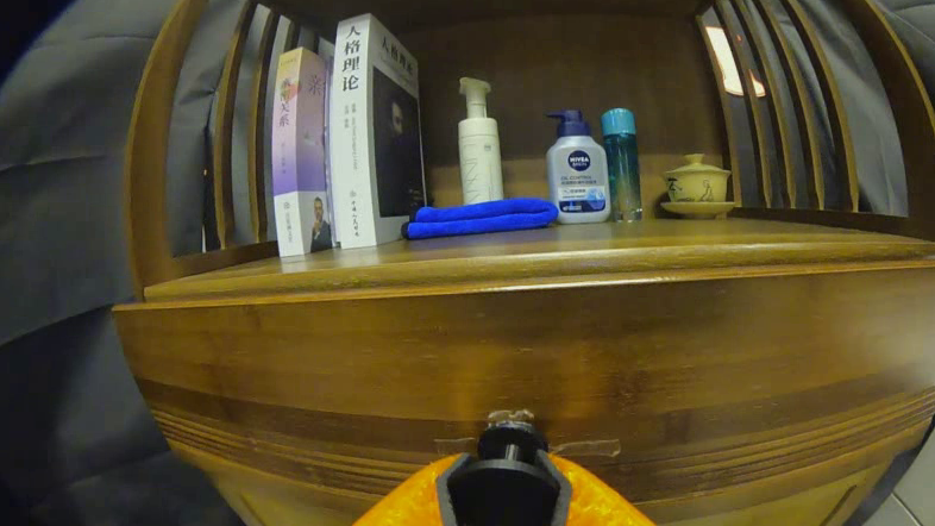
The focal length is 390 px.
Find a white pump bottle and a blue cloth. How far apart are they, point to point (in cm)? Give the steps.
White pump bottle: at (475, 129), depth ≈ 36.5 cm
Blue cloth: at (507, 214), depth ≈ 33.6 cm
Offset in the image plane ≈ 12.2 cm
Depth offset = 36.5 - 33.6 = 2.9 cm
Total distance = √(offset in the image plane² + depth offset²) = √(12.2² + 2.9²) = 12.5 cm
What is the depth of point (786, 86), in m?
0.26
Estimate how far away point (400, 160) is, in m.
0.36
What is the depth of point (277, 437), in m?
0.18
